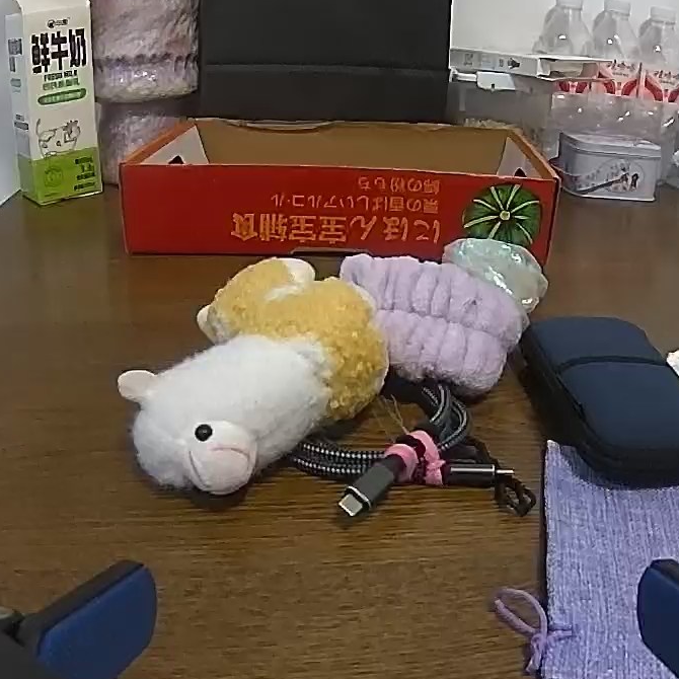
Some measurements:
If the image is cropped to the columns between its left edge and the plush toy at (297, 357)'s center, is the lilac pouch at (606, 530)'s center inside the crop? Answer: no
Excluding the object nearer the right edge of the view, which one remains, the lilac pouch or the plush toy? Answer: the plush toy
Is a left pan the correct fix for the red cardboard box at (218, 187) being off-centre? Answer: yes
